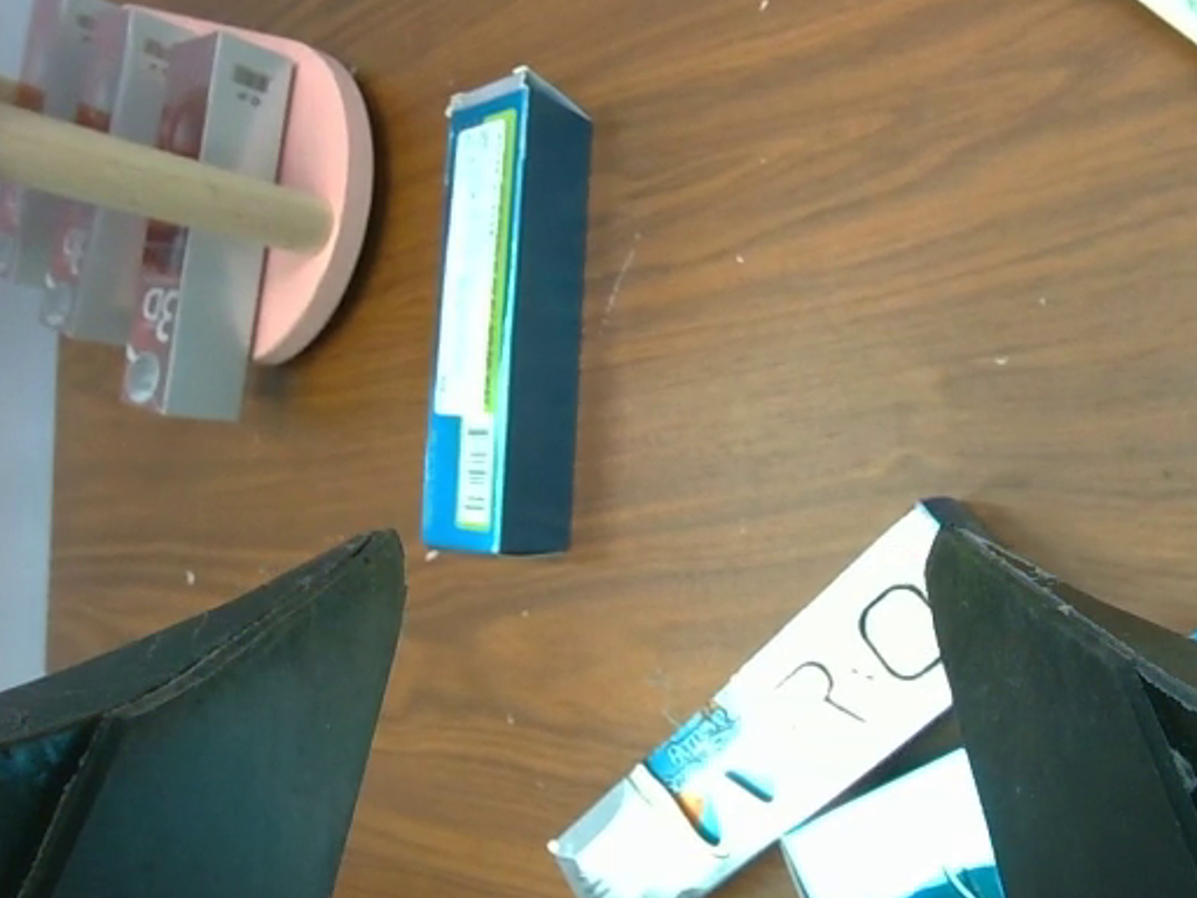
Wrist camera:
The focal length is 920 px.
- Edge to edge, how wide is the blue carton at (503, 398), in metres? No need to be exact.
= 0.06
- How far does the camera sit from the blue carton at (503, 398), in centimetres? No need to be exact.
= 36
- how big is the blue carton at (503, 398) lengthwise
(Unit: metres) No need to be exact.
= 0.19
